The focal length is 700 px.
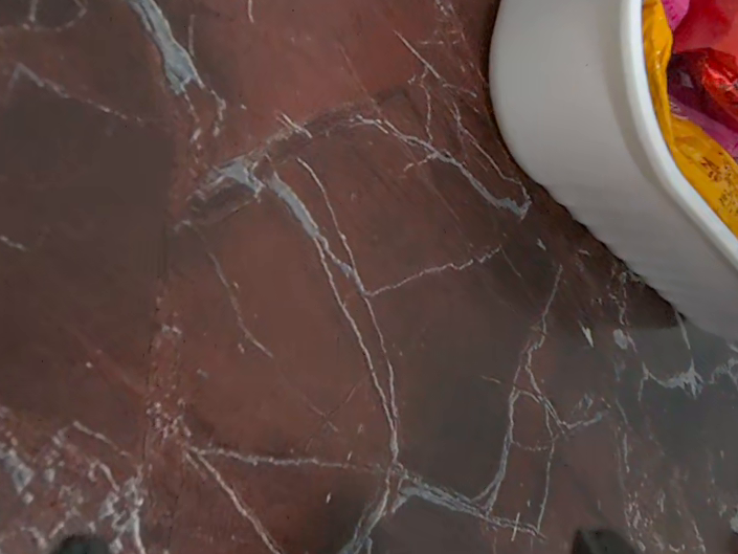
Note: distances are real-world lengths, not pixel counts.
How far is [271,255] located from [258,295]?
1.1 centimetres

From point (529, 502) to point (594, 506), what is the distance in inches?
1.84

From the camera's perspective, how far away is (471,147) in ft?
0.822

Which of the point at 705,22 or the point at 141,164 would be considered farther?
the point at 705,22

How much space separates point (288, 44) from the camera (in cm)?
19.4

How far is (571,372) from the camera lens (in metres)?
0.297

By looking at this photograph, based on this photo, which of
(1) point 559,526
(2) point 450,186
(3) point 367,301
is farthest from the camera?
(1) point 559,526

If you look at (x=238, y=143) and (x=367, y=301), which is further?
(x=367, y=301)

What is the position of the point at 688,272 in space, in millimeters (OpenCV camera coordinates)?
(124, -4, 284)

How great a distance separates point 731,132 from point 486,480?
153mm

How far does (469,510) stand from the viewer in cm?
25.7

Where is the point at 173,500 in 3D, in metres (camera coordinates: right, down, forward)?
(-0.048, 0.049, 0.179)

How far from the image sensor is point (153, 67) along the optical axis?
167 millimetres

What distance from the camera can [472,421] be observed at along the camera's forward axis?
0.841ft

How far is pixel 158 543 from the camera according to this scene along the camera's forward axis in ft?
0.582

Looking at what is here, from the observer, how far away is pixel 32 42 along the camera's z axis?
0.484 ft

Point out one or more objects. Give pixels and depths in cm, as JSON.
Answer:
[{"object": "box", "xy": [565, 60], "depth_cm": 21.7}]

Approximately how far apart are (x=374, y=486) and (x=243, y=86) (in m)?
0.119
